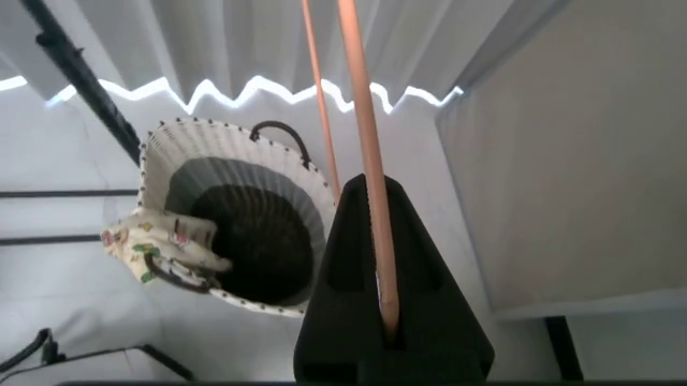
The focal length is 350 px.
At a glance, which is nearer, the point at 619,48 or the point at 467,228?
the point at 619,48

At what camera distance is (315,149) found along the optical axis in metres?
1.331

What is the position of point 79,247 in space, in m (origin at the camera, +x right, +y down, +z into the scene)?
(-0.777, 0.158, 1.021)

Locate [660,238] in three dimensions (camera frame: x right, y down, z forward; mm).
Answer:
(714, 100, 763)

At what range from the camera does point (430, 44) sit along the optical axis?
1209 mm

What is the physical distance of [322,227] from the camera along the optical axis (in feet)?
2.783

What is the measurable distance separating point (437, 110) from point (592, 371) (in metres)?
1.082

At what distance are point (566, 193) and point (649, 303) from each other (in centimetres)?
32.2

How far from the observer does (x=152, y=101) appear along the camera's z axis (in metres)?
1.229

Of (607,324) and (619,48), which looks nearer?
(619,48)

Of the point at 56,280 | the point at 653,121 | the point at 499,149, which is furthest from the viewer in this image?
the point at 499,149

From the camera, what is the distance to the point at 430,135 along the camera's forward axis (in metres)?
1.474

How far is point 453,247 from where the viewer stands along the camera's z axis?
1.306m

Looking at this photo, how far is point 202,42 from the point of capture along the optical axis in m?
1.139

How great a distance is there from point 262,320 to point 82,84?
79.6cm

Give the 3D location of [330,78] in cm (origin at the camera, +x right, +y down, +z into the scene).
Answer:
(-4.3, -45.4, 136.5)

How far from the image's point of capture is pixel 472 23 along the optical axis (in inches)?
43.48

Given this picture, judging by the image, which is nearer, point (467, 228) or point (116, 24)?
point (116, 24)

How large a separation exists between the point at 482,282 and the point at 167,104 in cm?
131.8

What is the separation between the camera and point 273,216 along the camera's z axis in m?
1.081

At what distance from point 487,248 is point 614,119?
1.891ft

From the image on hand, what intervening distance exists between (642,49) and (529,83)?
30.2 centimetres

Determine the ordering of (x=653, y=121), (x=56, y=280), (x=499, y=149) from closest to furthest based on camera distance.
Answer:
(x=653, y=121) < (x=56, y=280) < (x=499, y=149)
